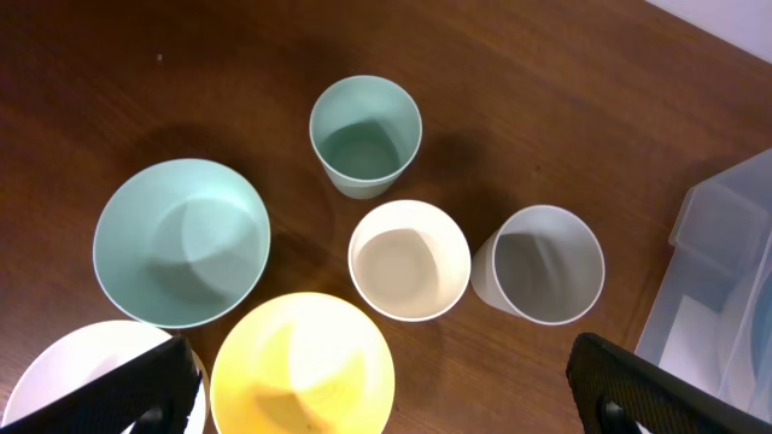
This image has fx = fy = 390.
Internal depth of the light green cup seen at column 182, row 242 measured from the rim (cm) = 4.2
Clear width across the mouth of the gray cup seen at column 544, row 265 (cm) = 7.2
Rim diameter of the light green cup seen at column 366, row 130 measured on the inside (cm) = 7.2
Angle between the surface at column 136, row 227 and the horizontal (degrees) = 71
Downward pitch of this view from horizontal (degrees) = 75
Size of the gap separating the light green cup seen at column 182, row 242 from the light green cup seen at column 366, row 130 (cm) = 5.0
